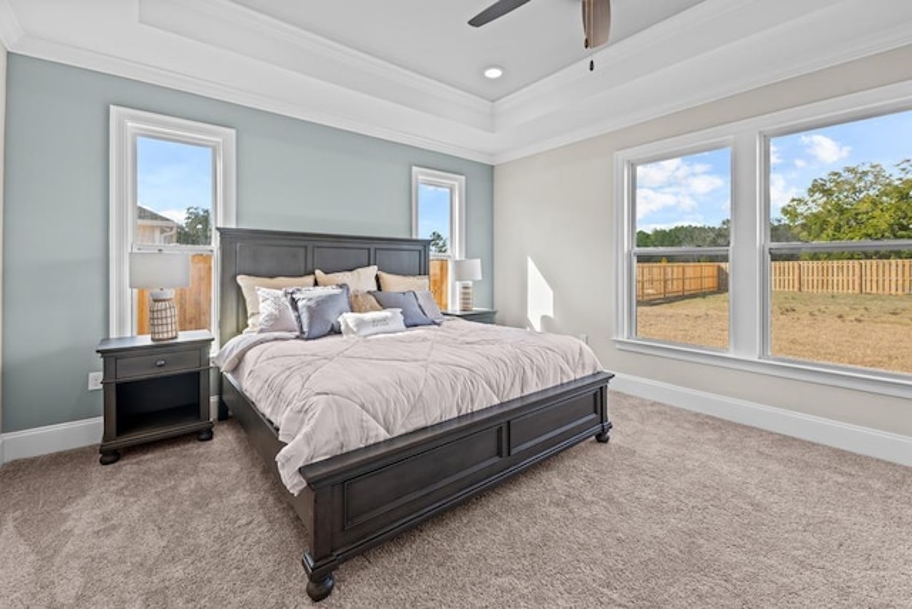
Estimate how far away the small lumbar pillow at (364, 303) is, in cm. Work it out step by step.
Endpoints: (351, 308), (382, 308)
Real span ≈ 26.6 cm
Apparent span = 382 − 351 = 31 px
Focal length ≈ 430 px
Distance = focal length × real span / apparent span = 430 × 26.6 / 31 = 369.0 cm
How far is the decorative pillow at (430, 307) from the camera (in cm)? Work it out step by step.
Endpoints: (420, 290), (438, 324)
Real span ≈ 34.4 cm
Apparent span = √((438 − 420)² + (324 − 290)²) = 38 px
Distance = focal length × real span / apparent span = 430 × 34.4 / 38 = 389.3 cm
